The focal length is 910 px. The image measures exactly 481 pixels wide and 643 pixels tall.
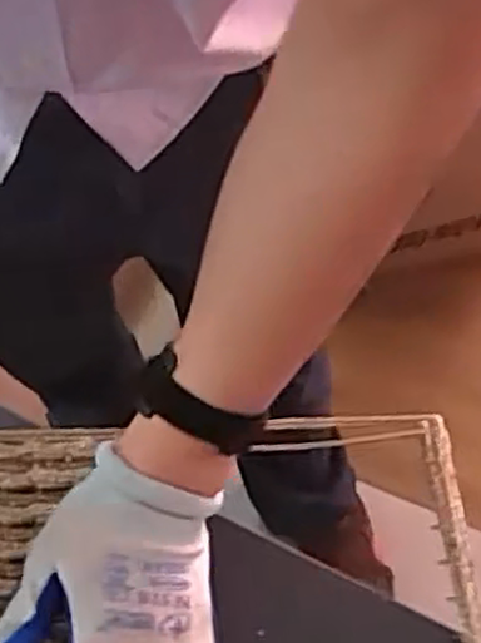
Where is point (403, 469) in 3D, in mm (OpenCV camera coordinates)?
(198, 181, 1129)

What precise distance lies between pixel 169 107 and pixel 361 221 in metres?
0.223

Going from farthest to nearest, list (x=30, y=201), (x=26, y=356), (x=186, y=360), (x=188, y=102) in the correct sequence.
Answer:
1. (x=26, y=356)
2. (x=30, y=201)
3. (x=188, y=102)
4. (x=186, y=360)

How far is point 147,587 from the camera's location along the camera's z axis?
17.56 inches

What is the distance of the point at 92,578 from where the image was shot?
0.441m

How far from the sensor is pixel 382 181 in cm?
35.1

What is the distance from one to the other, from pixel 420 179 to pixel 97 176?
309mm

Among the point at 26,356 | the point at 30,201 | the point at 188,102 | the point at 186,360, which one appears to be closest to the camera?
the point at 186,360

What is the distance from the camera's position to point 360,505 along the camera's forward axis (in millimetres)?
1183

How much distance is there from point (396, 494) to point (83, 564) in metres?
0.777

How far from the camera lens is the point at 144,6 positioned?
1.178ft

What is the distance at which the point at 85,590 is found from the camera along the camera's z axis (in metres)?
0.439

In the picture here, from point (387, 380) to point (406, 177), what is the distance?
1.099 m

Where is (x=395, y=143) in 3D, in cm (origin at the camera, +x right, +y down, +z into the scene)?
(5.7, -6.6, 34.4)

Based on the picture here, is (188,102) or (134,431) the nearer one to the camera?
(134,431)

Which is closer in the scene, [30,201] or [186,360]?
[186,360]

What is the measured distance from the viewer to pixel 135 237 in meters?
0.745

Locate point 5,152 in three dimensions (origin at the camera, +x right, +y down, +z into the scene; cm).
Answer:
(-14.6, -10.5, 55.3)

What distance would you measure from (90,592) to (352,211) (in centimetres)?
22.4

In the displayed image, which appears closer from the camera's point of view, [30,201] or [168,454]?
[168,454]

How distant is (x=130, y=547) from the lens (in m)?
0.449

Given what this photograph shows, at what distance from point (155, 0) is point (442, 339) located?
43.93 inches

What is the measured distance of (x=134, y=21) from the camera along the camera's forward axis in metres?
0.369
